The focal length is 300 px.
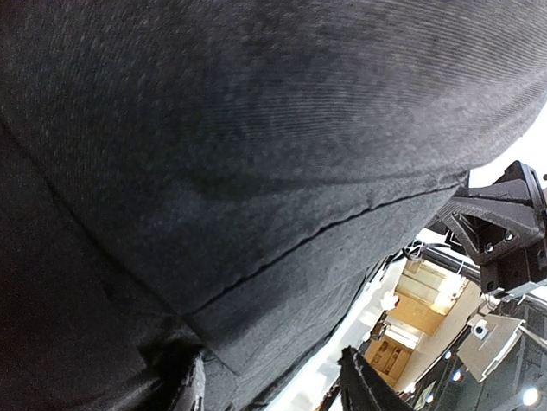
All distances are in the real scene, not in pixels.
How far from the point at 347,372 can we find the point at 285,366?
11.9 cm

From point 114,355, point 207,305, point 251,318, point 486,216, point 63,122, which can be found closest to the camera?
point 63,122

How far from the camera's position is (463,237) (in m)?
0.194

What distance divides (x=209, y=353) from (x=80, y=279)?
60mm

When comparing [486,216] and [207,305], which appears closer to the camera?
[207,305]

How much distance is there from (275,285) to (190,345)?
0.109ft

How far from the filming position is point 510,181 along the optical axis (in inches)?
6.87

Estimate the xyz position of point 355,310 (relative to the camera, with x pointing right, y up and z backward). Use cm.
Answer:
(10.7, -13.5, -35.8)

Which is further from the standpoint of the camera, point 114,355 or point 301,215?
point 301,215

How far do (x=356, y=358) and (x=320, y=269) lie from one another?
0.037 meters

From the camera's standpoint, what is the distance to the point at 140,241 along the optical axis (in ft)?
0.180

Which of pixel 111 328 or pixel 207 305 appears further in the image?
pixel 207 305

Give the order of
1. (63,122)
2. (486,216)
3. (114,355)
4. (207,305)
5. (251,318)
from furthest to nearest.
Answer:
1. (486,216)
2. (251,318)
3. (207,305)
4. (114,355)
5. (63,122)

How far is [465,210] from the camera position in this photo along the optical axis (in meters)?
0.177

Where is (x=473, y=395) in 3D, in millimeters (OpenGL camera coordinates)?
(2699, -2534, -2776)

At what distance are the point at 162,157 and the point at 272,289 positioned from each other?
0.200 ft

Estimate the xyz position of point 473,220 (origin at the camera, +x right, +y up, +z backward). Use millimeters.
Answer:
(164, -12, -204)

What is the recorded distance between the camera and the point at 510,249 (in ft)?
0.569

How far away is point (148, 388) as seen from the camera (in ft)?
0.241

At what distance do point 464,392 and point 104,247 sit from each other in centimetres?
472.5

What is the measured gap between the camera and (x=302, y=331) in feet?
0.545

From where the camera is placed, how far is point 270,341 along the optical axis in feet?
0.431

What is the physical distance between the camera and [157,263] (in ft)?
0.197
